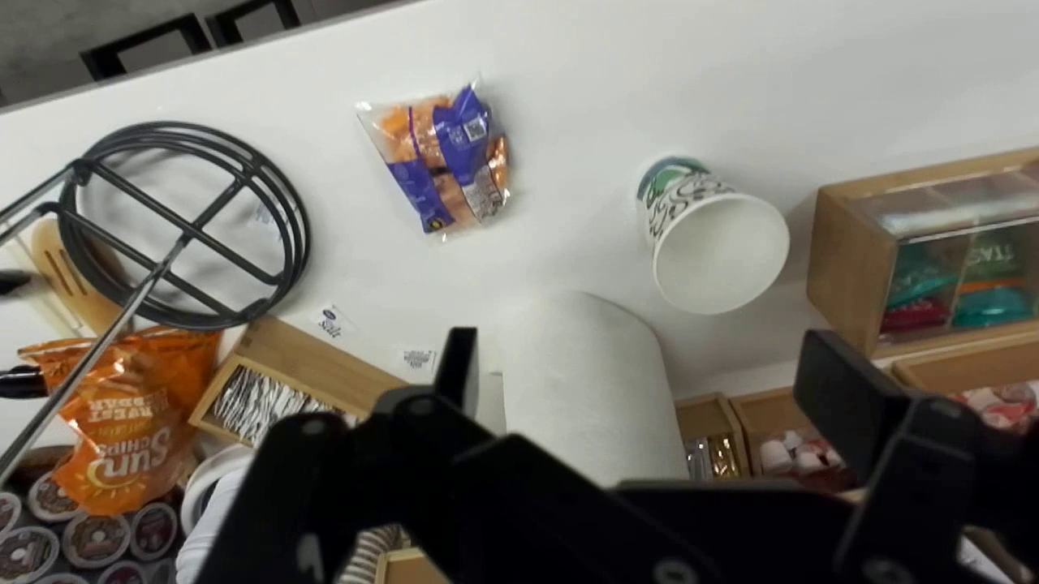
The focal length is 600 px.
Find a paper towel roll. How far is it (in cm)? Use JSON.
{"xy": [579, 381], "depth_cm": 43.8}
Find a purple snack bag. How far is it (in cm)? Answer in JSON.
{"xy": [454, 154], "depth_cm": 41.2}
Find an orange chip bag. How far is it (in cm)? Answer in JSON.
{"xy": [122, 431], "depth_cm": 46.4}
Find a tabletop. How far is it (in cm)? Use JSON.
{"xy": [584, 105], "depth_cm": 43.2}
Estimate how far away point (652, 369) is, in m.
0.483
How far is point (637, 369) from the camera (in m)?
0.466
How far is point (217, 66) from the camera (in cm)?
39.9
